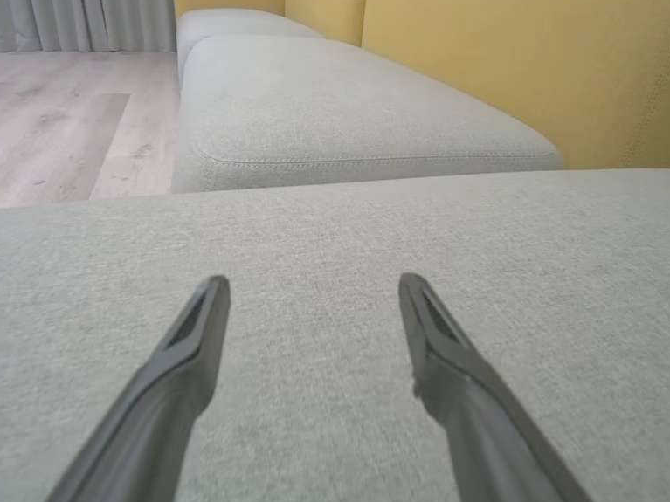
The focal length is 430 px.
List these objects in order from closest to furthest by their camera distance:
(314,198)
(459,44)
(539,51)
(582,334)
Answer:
1. (582,334)
2. (314,198)
3. (539,51)
4. (459,44)

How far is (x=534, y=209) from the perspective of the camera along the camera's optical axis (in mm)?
320

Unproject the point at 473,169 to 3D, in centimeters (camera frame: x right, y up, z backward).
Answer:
(18.5, 11.0, -58.5)

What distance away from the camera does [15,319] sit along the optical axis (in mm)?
178

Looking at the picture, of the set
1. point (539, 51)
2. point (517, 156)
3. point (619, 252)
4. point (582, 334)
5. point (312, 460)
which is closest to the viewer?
point (312, 460)

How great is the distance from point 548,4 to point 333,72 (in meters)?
0.38

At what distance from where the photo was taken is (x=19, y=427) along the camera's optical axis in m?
0.14

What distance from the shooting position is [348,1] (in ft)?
5.07

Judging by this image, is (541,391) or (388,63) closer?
(541,391)

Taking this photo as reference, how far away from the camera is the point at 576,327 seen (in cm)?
20.3

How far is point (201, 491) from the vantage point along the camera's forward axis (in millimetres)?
125

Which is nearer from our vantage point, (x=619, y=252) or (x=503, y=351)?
(x=503, y=351)

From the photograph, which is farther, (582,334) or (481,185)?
(481,185)

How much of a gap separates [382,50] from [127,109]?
114.5 centimetres

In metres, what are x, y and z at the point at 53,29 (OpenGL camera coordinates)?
(-1.996, 1.583, -2.872)

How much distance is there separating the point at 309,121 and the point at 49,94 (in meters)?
1.98

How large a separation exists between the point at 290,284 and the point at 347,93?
52.7 centimetres

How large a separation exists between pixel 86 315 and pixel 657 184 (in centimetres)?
50.2

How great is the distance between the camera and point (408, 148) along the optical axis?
558 mm

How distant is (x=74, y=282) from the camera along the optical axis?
20.4 centimetres

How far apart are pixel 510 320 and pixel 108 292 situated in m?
0.19

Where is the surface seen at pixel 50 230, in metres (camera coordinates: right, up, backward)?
(-0.175, 0.012, -0.251)

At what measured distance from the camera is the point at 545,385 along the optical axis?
0.564 feet
